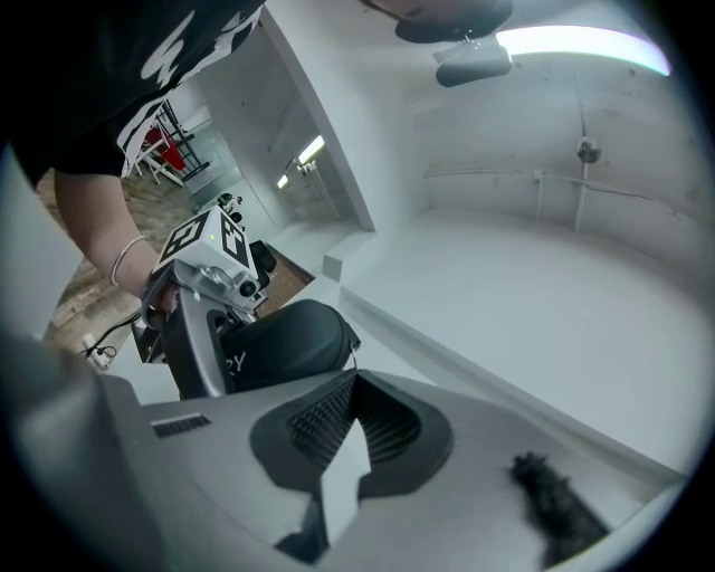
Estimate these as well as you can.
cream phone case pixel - not in the image
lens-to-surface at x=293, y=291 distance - 7.3 ft
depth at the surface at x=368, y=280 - 4.7 ft
